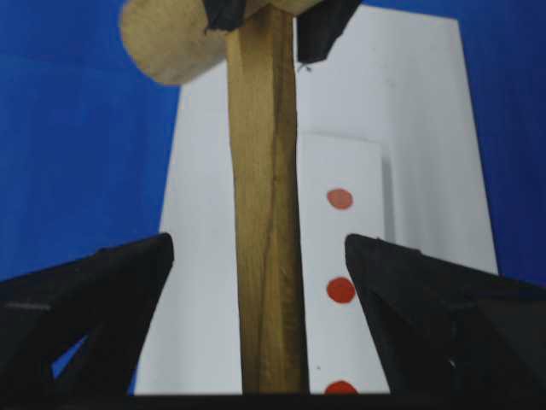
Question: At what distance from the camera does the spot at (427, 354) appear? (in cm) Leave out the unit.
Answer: 12.5

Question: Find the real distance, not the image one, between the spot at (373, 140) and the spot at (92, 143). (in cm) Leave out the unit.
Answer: 19.5

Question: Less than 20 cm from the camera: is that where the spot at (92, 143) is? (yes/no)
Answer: no

